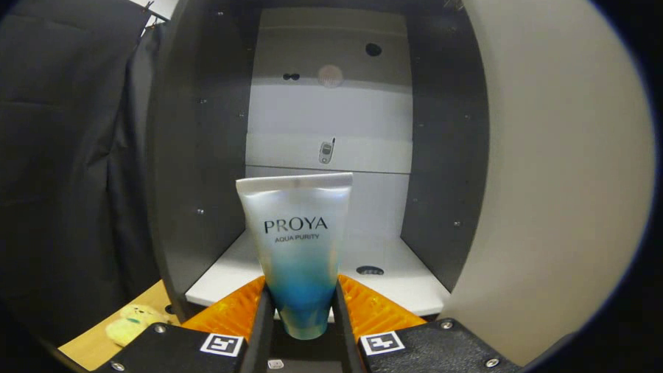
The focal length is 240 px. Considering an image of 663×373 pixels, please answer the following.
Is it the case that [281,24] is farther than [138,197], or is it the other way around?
[138,197]

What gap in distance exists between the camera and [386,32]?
1.434ft

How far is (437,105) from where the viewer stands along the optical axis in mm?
346

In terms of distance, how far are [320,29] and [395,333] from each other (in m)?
0.585

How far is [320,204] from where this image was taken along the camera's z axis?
10.1cm

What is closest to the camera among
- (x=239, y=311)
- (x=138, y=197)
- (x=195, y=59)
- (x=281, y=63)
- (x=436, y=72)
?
(x=239, y=311)

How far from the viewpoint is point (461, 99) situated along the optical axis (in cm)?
26.7

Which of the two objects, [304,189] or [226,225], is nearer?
[304,189]

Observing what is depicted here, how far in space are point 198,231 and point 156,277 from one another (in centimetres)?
60.5

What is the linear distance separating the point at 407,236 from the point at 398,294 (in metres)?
0.190

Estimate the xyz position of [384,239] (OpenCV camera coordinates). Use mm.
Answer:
(110, 127, 483)

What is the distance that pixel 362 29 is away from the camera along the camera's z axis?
1.424 ft

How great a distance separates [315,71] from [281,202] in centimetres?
44.3

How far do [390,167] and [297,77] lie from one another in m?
0.281

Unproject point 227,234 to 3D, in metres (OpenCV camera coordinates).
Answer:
(-0.175, 0.097, 0.376)

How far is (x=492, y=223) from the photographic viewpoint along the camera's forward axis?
0.669ft

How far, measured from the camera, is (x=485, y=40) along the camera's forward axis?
180 millimetres

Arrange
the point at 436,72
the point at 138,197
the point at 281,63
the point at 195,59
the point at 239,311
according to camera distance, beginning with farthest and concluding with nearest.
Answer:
the point at 138,197 > the point at 281,63 > the point at 436,72 > the point at 195,59 > the point at 239,311

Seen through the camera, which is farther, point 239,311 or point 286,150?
point 286,150

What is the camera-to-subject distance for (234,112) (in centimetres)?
37.2

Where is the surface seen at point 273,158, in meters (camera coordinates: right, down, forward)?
(-0.112, -0.061, 0.456)

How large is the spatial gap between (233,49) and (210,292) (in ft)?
1.394

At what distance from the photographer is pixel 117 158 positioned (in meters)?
0.581
